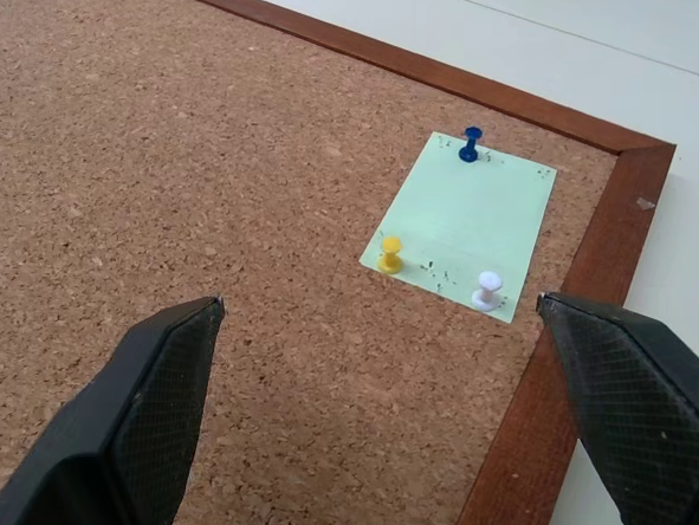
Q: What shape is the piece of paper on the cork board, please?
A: Rectangular
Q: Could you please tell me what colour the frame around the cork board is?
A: Reddish brown
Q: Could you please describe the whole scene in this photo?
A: A cork board with a wooden frame lies on a white surface, with a small piece of paper and a few pushpins near one corner. Two dark gripper fingers reach in from the lower left and lower right edges of the photo.
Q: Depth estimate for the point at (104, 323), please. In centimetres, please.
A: About 13.4 centimetres
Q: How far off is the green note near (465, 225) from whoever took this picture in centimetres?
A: About 16.4 centimetres
